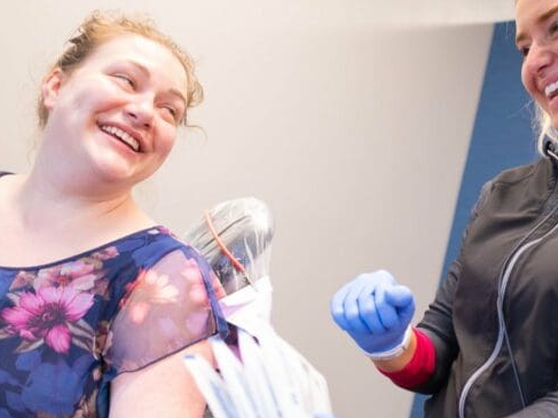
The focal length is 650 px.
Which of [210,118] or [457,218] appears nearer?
[210,118]

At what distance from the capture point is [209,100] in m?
2.51

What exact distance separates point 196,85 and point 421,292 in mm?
2314

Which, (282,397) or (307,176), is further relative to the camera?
(307,176)

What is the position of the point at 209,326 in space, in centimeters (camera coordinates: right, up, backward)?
(-10, -17, -97)

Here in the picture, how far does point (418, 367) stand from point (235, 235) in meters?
0.50

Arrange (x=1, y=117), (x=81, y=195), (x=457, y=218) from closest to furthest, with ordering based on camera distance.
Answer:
(x=81, y=195) < (x=1, y=117) < (x=457, y=218)

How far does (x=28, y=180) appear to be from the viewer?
3.98 ft

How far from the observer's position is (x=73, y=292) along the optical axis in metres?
1.00

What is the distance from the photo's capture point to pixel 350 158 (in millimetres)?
2958

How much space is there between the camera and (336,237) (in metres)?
2.93

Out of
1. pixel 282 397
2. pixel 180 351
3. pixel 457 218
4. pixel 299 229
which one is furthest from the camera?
pixel 457 218

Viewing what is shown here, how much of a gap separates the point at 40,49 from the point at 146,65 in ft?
3.74

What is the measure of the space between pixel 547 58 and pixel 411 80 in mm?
2295

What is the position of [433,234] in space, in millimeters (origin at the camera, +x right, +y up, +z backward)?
(830, -134, -3398)

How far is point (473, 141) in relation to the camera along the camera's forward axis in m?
3.50

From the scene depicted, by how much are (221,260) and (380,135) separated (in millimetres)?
1908

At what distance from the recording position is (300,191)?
9.15 feet

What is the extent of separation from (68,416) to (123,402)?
8 cm

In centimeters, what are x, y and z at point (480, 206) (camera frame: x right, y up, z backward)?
(36, 0, -112)

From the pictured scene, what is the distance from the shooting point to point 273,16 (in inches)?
105

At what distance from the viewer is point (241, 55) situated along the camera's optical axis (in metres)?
2.58

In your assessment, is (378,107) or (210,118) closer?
(210,118)
